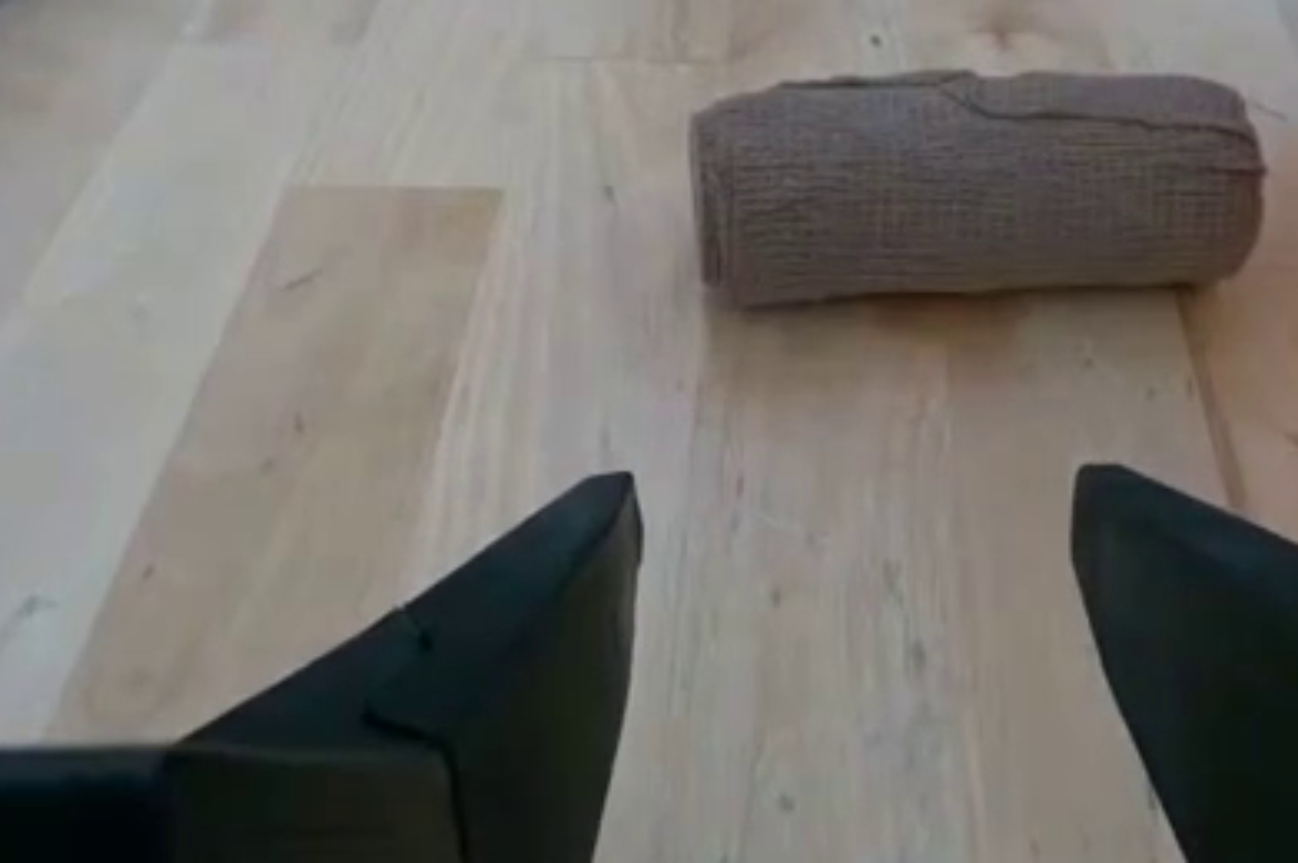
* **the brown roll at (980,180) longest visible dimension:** 11 cm.
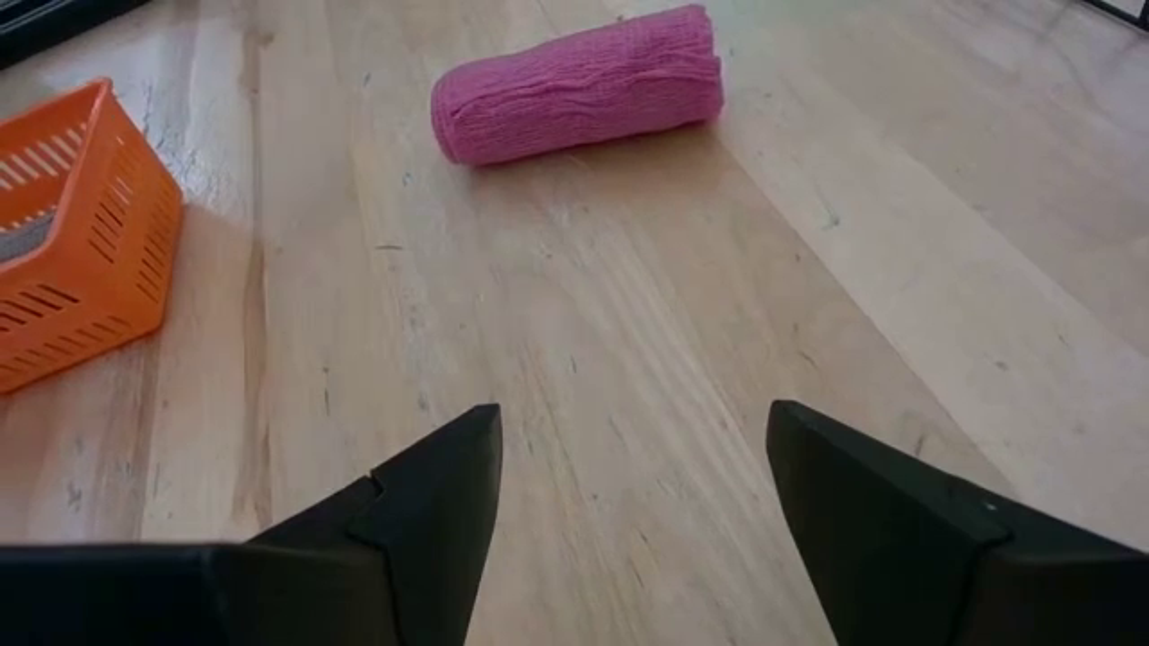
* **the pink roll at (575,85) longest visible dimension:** 11 cm.
